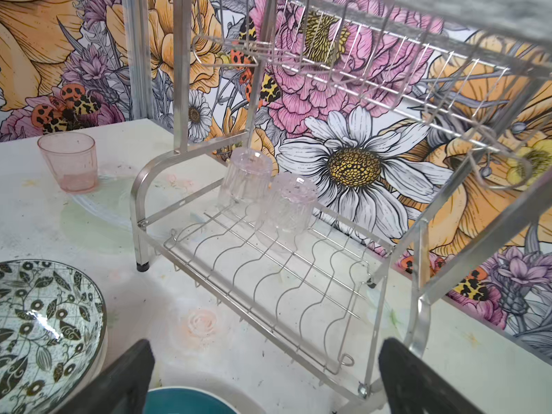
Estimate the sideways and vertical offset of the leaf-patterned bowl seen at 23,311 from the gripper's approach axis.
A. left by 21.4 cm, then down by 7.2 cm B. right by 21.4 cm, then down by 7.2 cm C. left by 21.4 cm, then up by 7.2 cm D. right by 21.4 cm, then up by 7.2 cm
A

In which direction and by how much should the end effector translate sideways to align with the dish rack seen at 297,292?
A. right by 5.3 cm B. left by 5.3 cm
A

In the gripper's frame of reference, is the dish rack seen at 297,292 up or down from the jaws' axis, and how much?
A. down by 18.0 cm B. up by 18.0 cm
A

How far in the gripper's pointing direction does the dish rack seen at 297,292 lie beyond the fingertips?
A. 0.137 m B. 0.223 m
B

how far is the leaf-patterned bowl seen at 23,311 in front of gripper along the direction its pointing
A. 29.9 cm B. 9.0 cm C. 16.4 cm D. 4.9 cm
B

